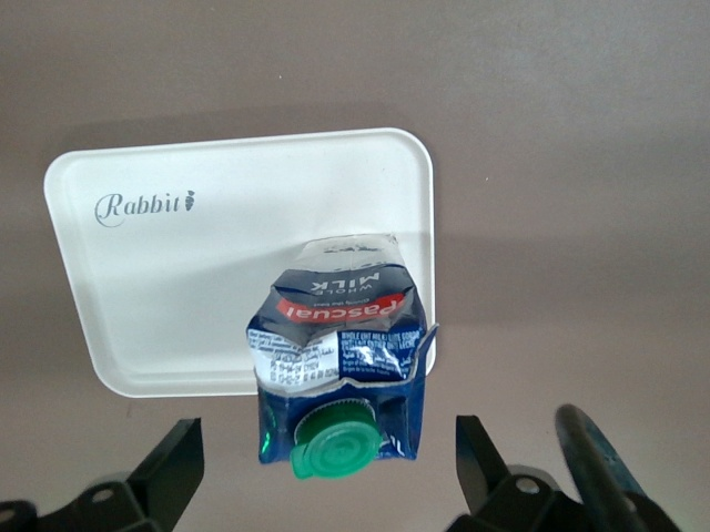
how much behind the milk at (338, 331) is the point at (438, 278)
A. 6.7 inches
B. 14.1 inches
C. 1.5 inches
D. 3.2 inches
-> A. 6.7 inches
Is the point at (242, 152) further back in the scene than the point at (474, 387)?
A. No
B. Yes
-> A. No
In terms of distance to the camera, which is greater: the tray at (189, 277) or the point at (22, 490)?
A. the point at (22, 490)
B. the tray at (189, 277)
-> A. the point at (22, 490)
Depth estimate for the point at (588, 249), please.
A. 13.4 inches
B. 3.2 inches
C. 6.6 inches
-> A. 13.4 inches
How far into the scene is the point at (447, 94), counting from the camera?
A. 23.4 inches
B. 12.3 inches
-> B. 12.3 inches
